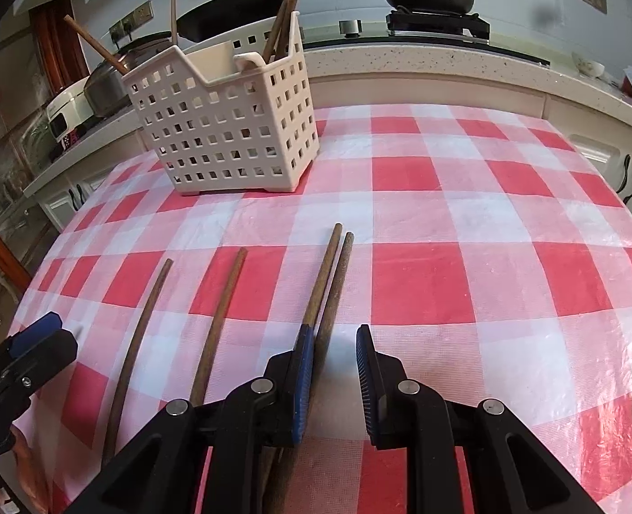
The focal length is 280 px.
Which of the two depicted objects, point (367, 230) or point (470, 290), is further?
point (367, 230)

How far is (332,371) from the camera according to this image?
12.3 cm

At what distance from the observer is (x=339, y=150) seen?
26.8cm

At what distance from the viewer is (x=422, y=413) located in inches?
2.48

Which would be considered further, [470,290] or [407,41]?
[407,41]

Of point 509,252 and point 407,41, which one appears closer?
point 509,252

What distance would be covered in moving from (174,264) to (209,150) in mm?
99

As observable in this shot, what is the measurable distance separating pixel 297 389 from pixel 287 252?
11.4cm

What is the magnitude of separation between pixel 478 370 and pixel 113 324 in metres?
0.244

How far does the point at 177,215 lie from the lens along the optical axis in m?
0.246

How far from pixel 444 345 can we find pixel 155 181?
1.247 ft

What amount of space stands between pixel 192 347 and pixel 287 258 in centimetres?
8.2

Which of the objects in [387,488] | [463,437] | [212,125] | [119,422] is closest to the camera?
[463,437]

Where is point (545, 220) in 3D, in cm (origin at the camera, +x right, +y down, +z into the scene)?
(17.6, -3.0, 15.8)

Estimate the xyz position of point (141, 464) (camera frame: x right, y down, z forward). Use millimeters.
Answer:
(-45, 51, 44)

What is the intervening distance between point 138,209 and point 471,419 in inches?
14.14

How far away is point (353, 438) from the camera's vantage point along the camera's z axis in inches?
3.94

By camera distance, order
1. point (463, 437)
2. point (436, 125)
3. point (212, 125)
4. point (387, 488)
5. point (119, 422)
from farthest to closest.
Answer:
point (436, 125), point (212, 125), point (119, 422), point (387, 488), point (463, 437)

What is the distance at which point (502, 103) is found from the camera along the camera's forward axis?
29.7cm

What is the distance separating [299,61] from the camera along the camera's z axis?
189 millimetres

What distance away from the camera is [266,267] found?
0.579ft

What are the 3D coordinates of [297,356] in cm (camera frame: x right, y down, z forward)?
(-0.7, 3.6, 9.5)

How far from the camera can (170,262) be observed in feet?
0.656
